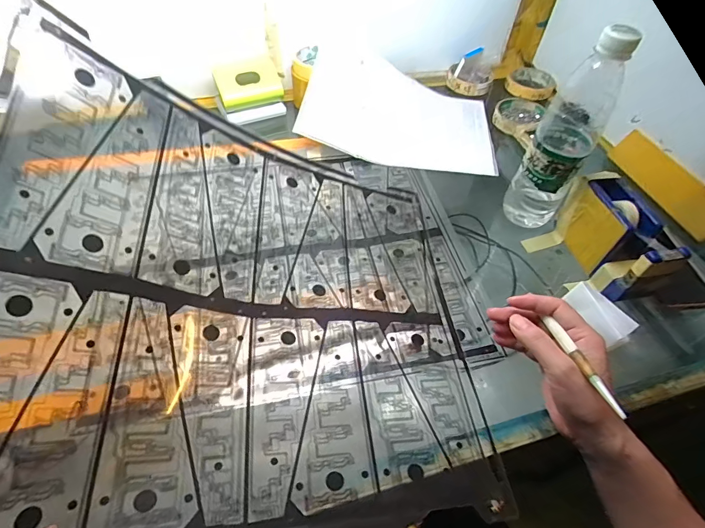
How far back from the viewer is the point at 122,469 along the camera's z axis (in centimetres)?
26.8

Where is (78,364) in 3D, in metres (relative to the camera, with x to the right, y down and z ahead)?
(-0.178, 0.065, 0.259)

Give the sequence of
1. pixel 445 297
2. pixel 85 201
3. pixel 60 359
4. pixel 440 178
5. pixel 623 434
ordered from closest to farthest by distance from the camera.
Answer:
1. pixel 60 359
2. pixel 85 201
3. pixel 623 434
4. pixel 445 297
5. pixel 440 178

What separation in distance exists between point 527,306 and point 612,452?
13.0cm

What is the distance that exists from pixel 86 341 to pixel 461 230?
60.3cm

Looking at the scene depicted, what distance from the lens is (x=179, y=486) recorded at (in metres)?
0.272

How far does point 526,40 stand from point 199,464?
913mm

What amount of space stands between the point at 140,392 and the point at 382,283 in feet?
0.843

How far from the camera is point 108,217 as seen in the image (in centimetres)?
28.8

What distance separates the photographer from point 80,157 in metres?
0.278

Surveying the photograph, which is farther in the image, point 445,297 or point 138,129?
point 445,297

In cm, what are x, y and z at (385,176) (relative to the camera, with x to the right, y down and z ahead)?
(4.7, -12.5, 56.9)

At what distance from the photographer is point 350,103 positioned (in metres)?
0.854

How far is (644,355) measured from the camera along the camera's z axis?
641mm

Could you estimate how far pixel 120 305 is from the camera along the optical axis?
285mm

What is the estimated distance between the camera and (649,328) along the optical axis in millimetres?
611

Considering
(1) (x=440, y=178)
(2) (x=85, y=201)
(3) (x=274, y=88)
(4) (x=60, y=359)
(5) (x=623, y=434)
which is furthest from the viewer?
(1) (x=440, y=178)

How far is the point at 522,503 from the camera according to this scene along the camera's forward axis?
66.4 centimetres

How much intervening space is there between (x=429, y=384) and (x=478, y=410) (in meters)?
0.048

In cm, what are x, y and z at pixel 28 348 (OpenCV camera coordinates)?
(-19.3, 5.0, 23.6)

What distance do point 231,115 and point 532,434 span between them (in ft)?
1.967

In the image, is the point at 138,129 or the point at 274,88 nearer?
the point at 138,129

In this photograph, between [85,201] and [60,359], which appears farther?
[85,201]
